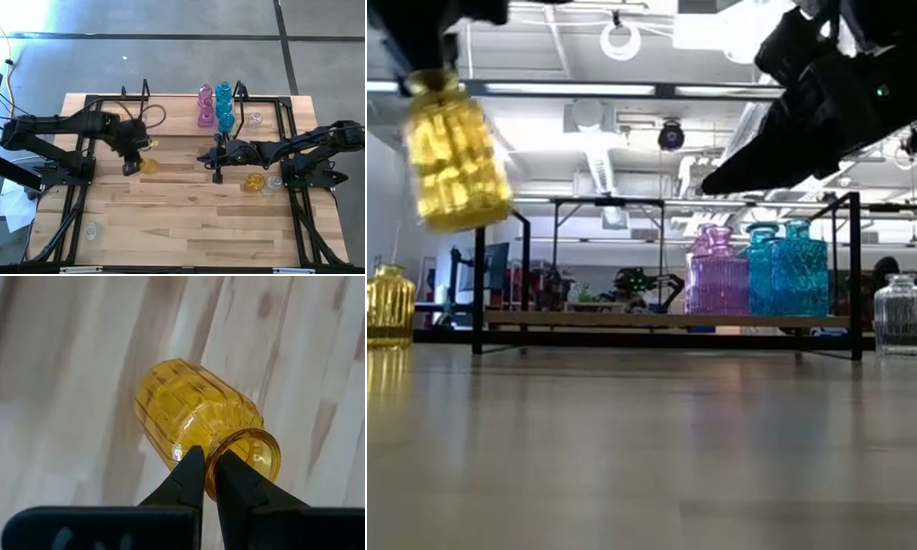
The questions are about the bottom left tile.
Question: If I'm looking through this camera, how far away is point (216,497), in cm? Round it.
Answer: Approx. 9 centimetres.

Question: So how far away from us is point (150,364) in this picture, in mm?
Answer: Approx. 291 millimetres.

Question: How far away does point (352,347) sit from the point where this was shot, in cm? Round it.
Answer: Approx. 35 centimetres.

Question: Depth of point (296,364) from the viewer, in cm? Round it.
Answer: Approx. 33 centimetres.

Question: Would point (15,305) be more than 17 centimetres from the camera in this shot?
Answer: Yep.

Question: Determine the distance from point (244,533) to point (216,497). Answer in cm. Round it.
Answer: Approx. 3 centimetres.

